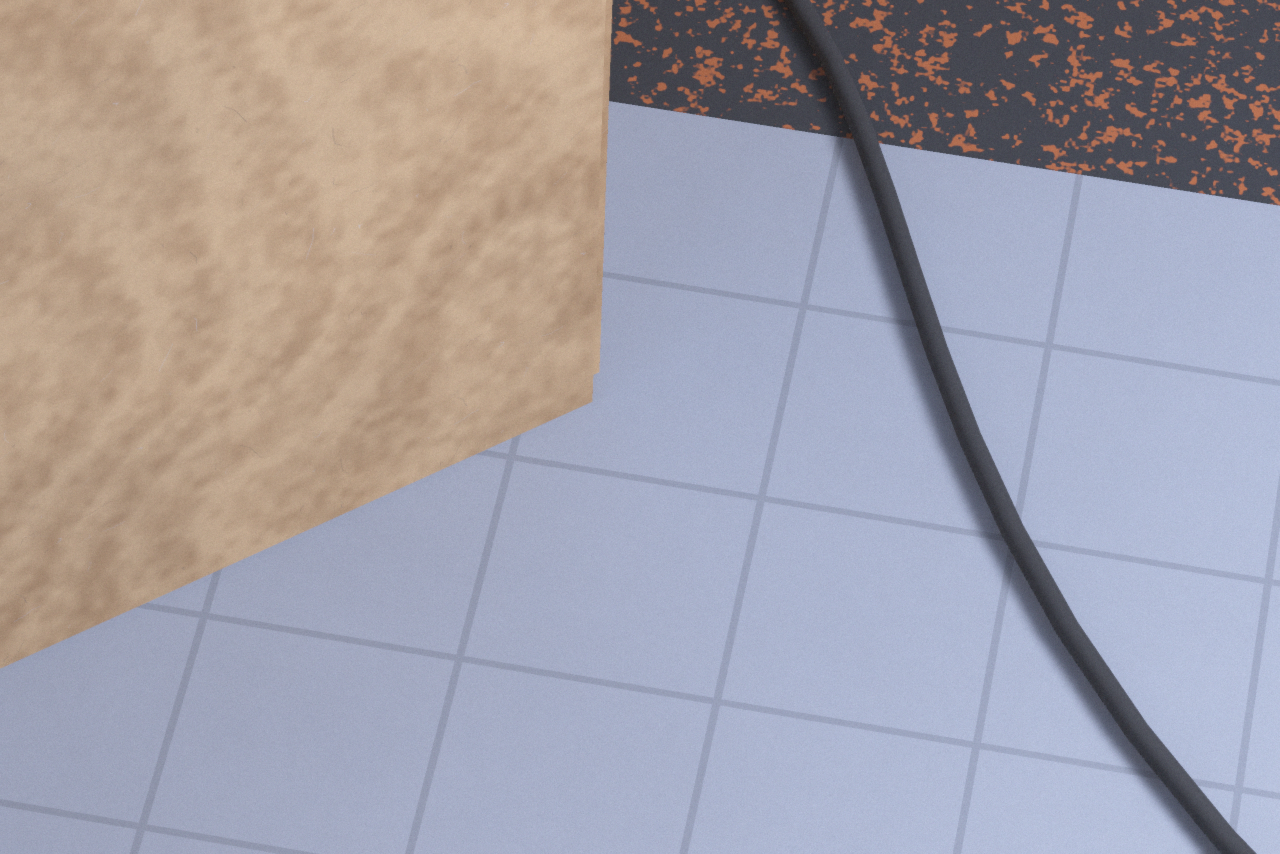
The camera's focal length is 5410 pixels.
For this image, determine the depth of the spot at (151,328). I need it in cm. Round it. Don't use digits.
Answer:
Sixty-seven centimetres.
What's the distance from my viewpoint to the spot at (28,826)? I need it in cm. Round it. Don't use digits.
Answer:
Sixty-nine centimetres.
Quick one: depth of the spot at (418,183)? I need it in cm. Round it. Don't use digits.
Answer:
Sixty-eight centimetres.
